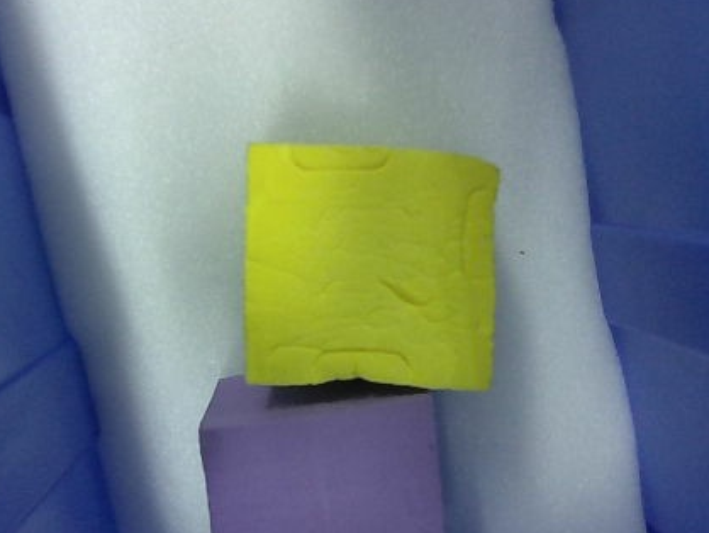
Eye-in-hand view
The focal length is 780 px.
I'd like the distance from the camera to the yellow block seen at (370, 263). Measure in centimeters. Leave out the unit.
18.7
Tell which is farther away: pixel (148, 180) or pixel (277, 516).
pixel (148, 180)
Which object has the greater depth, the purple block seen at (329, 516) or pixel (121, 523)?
pixel (121, 523)
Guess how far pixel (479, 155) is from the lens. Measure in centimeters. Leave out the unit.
24.7
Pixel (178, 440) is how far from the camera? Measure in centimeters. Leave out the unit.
24.4
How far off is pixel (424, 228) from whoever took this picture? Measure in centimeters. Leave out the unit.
18.7
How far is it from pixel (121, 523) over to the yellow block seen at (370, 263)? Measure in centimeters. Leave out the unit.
12.7
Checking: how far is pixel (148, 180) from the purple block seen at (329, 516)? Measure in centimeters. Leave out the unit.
11.6
